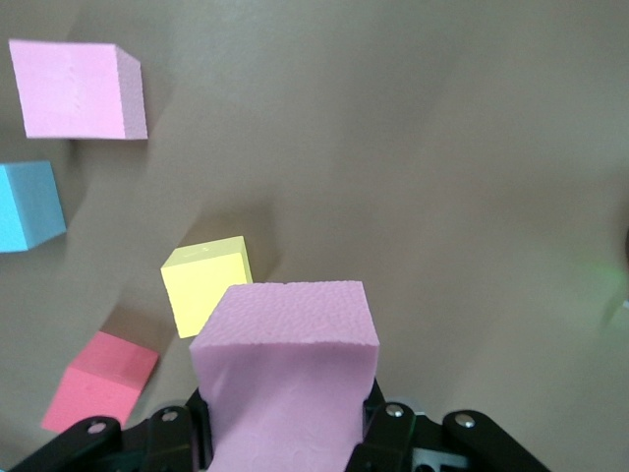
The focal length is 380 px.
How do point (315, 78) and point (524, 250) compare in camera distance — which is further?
point (524, 250)

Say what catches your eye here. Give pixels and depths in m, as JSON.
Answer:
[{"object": "pink block", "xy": [285, 365], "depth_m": 0.122}]

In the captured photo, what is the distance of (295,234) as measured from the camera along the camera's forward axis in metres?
0.360

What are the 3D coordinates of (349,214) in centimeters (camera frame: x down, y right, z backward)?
(-2.2, 3.1, -36.3)

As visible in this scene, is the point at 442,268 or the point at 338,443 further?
the point at 442,268

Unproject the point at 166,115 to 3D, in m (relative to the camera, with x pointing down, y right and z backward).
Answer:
(-0.103, -0.126, -0.318)

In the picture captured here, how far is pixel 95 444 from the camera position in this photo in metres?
0.100

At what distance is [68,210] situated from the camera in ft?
1.065

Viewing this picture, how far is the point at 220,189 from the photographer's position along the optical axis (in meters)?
0.339

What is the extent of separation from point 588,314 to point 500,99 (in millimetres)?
273

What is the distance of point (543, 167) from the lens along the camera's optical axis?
0.383 metres

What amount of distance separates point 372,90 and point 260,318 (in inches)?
10.49

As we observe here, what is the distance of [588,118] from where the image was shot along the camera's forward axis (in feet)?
1.237

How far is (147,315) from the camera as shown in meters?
0.357

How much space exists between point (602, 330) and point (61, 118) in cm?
58.0

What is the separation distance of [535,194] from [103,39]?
0.419 m

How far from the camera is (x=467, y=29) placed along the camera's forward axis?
33.8 cm

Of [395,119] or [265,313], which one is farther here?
[395,119]
